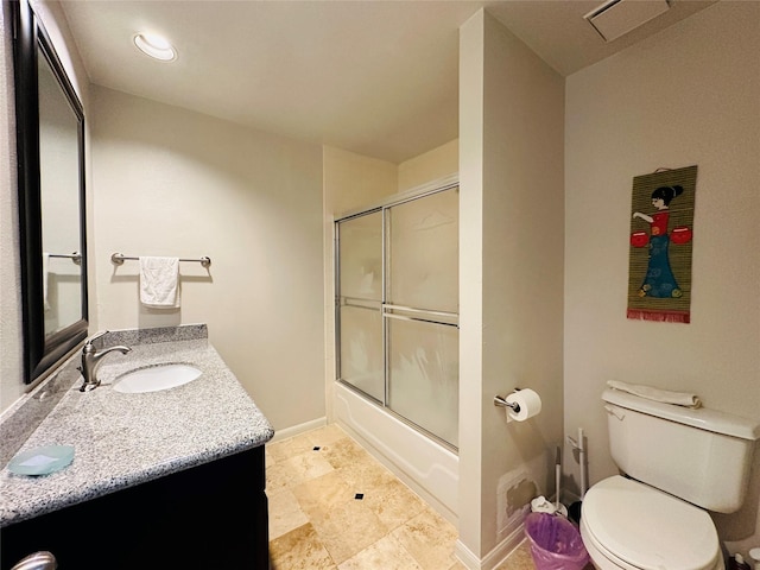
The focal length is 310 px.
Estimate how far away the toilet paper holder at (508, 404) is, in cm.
131.2
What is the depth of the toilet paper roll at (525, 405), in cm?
130.4
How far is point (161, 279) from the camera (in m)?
1.817
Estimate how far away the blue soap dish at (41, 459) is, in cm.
66.0
